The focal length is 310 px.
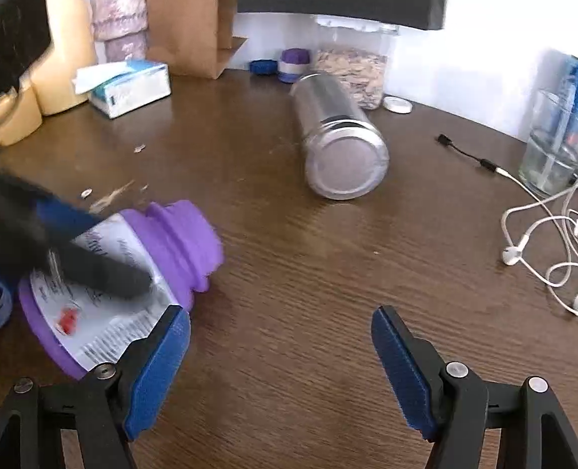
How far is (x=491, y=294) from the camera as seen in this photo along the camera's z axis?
176 mm

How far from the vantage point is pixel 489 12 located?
10.73 inches

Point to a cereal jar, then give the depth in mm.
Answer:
(353, 66), 337 mm

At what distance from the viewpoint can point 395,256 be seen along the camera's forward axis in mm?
200

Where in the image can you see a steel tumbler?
(336, 137)

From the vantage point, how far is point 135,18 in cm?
44.4

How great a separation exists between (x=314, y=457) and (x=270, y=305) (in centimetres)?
8.8

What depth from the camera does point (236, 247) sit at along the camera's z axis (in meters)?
0.203

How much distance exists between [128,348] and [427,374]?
0.282 ft

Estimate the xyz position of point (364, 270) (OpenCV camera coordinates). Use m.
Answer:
(0.048, 0.023, 0.192)

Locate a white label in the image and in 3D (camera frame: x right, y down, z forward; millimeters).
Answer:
(110,304), at (-74, 30, 111)

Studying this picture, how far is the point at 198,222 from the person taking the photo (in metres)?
0.153

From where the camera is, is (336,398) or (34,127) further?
(34,127)

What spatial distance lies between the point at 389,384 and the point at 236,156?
0.230 meters

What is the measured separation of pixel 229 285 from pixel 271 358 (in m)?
0.053

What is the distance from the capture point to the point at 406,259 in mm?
198

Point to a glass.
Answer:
[557,152]

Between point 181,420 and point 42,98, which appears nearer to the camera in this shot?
point 181,420

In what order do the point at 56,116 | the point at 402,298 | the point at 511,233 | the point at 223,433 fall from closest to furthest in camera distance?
1. the point at 223,433
2. the point at 402,298
3. the point at 511,233
4. the point at 56,116

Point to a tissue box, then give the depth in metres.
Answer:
(130, 86), 0.350 metres

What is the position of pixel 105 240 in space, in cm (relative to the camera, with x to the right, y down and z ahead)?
(-8.6, 0.3, 12.8)

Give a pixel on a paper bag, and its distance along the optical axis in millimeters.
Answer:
[185, 6], 396 millimeters

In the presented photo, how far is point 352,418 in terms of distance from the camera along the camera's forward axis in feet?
0.419
